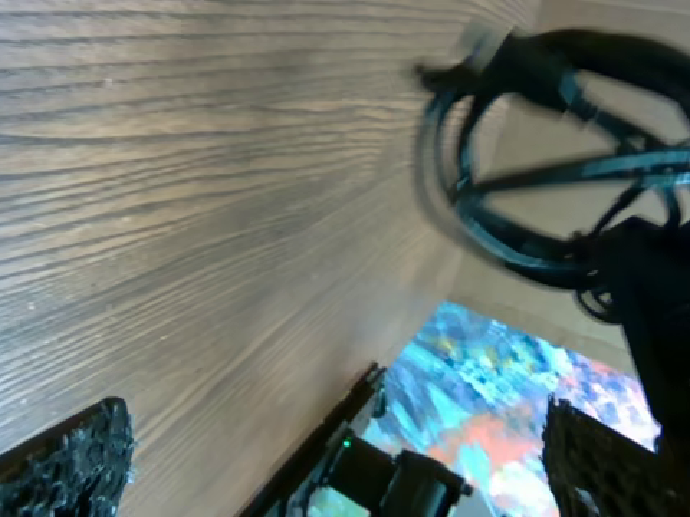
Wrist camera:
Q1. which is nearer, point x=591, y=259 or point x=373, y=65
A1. Point x=591, y=259.

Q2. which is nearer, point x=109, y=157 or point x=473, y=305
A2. Point x=109, y=157.

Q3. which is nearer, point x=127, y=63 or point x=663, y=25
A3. Point x=127, y=63.

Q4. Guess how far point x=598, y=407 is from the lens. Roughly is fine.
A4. 37 inches.

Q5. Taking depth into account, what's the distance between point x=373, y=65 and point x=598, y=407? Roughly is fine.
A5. 35 inches.

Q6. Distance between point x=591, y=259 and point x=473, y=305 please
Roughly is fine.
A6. 33 inches.

